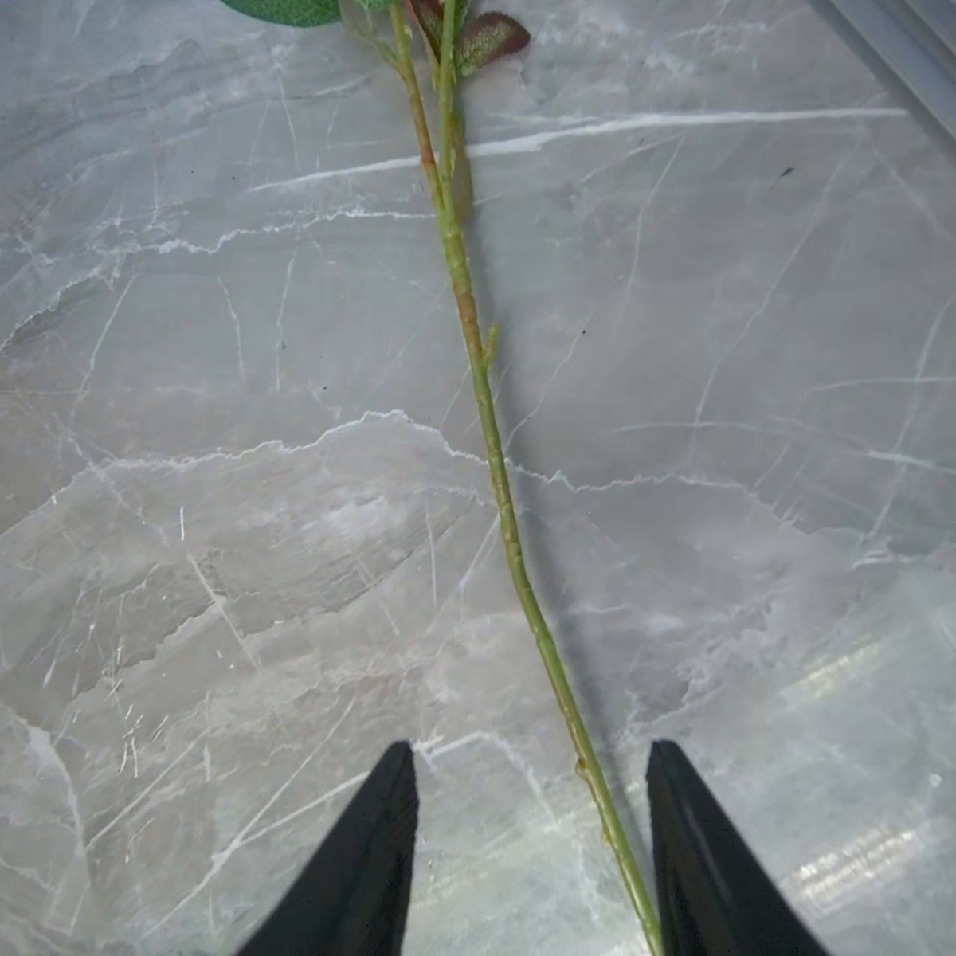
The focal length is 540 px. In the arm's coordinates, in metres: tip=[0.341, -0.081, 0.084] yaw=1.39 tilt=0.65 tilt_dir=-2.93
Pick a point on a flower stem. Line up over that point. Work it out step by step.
Flower stem: pixel (435, 170)
Where the gripper would land: (591, 669)
Gap right in the picture ~ -0.049 m
Gap up in the picture ~ 0.154 m
Picture right, in the arm's axes = (cos(yaw), sin(yaw)) = (cos(1.39), sin(1.39)) = (0.180, 0.984)
Picture up, in the arm's axes = (-sin(yaw), cos(yaw)) = (-0.984, 0.180)
Move = gap right * picture right + gap up * picture up = -0.049 * (0.180, 0.984) + 0.154 * (-0.984, 0.180) = (-0.160, -0.020) m
New position = tip + move = (0.341, -0.081) + (-0.160, -0.020) = (0.181, -0.101) m
Length of the move = sqrt((-0.160)**2 + (-0.020)**2) = 0.161 m
Lined up before the move (within 0.02 m)? 0.161 >= 0.02, so no
